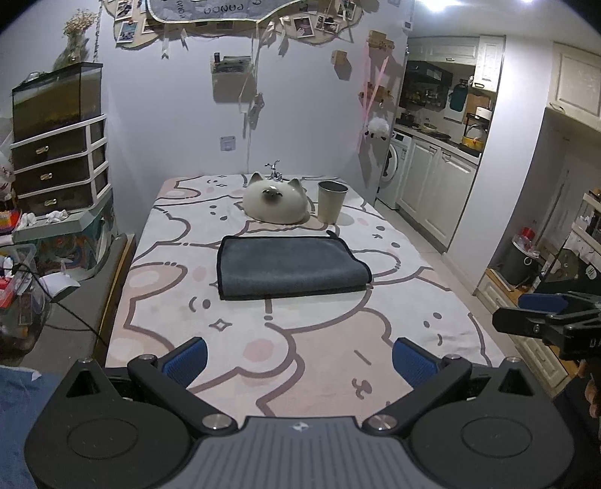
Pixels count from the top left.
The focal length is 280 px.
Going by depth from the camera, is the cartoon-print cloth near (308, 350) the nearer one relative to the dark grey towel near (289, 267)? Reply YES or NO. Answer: YES
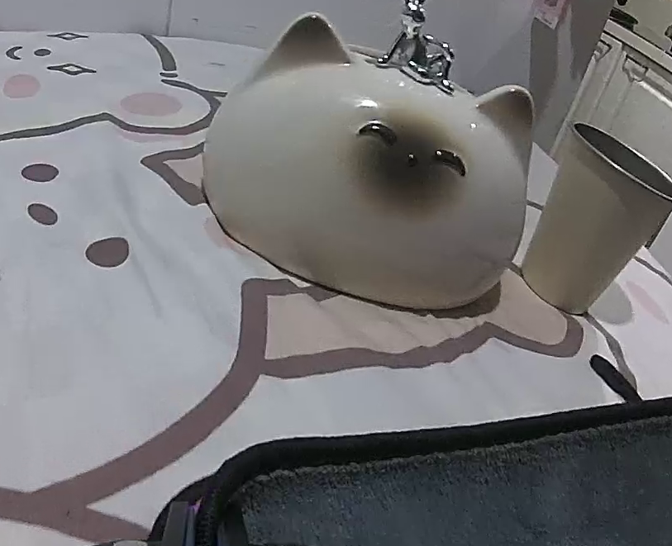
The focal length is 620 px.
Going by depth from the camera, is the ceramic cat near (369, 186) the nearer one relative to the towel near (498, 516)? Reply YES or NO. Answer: NO
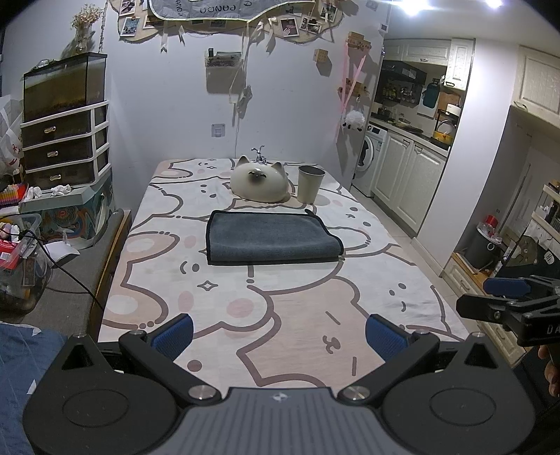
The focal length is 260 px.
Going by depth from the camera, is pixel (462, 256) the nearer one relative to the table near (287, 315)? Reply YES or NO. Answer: NO
